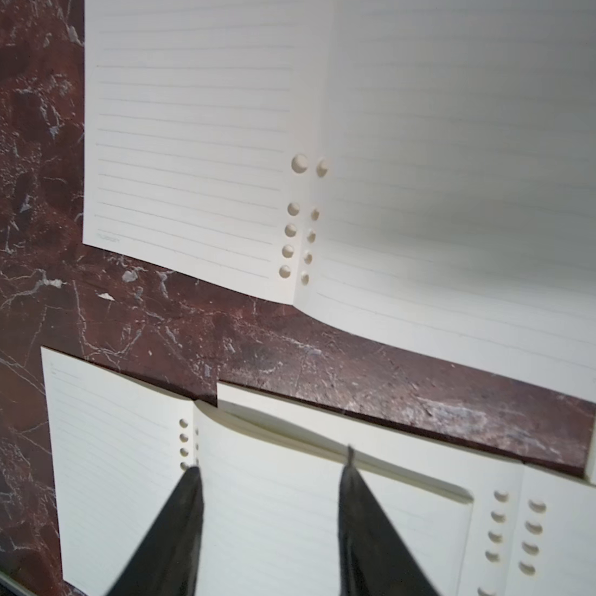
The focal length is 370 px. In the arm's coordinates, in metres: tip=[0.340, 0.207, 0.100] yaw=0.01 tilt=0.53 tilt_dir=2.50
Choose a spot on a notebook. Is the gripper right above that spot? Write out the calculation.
Notebook: at (513, 536)
Spot straight below the gripper: (351, 362)
Offset right in the picture ≈ 0.071 m
Offset up in the picture ≈ -0.059 m
Picture right, in the arm's axes = (cos(yaw), sin(yaw)) = (cos(0.01), sin(0.01)) = (1.000, 0.010)
Picture up, in the arm's axes = (-sin(yaw), cos(yaw)) = (-0.010, 1.000)
Move = offset right × picture right + offset up × picture up = 0.071 × (1.000, 0.010) + (-0.059) × (-0.010, 1.000) = (0.072, -0.058) m
Target = tip + move = (0.340, 0.207) + (0.072, -0.058) = (0.412, 0.149) m
Distance to move = √(0.072² + (-0.058)²) = 0.092 m
Lined up (within 0.02 m)? 0.092 ≥ 0.02, so no
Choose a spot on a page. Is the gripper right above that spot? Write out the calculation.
Page: at (116, 427)
Spot straight below the gripper: (351, 362)
Offset right in the picture ≈ -0.166 m
Offset up in the picture ≈ -0.073 m
Picture right, in the arm's axes = (cos(yaw), sin(yaw)) = (cos(0.01), sin(0.01)) = (1.000, 0.010)
Picture up, in the arm's axes = (-sin(yaw), cos(yaw)) = (-0.010, 1.000)
Move = offset right × picture right + offset up × picture up = -0.166 × (1.000, 0.010) + (-0.073) × (-0.010, 1.000) = (-0.165, -0.075) m
Target = tip + move = (0.340, 0.207) + (-0.165, -0.075) = (0.175, 0.132) m
Distance to move = √((-0.165)² + (-0.075)²) = 0.181 m
Lined up (within 0.02 m)? 0.181 ≥ 0.02, so no
